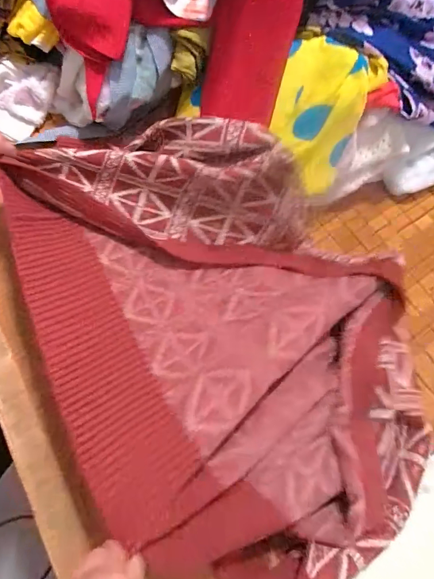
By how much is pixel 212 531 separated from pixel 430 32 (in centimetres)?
77.5

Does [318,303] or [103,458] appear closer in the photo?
[103,458]

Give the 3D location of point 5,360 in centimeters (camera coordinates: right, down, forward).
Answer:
(-31.6, 10.0, 58.0)

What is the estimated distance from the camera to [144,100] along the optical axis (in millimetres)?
577

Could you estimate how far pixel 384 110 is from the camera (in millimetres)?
625

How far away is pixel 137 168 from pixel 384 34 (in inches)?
18.23

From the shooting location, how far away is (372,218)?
30.05 inches

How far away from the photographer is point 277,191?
622 mm

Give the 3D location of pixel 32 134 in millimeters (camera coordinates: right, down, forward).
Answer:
(-334, -278, 625)

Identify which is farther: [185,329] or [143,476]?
[185,329]

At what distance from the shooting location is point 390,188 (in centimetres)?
75.5

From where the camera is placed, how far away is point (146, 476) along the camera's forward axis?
19.64 inches

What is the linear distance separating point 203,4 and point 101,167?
0.292 meters

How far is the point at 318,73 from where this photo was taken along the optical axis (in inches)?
22.62

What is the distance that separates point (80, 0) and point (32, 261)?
1.365 feet

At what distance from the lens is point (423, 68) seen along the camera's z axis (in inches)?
25.41

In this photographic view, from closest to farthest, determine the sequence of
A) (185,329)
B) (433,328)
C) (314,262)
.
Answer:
(185,329)
(314,262)
(433,328)

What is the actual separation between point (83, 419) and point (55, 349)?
0.082 m

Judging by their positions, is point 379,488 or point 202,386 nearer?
point 202,386

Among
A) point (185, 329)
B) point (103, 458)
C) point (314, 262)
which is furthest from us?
point (314, 262)

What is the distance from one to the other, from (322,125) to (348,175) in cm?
12.1

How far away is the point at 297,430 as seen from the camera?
1.963ft

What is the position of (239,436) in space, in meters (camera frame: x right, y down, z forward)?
(0.014, 0.161, 0.566)
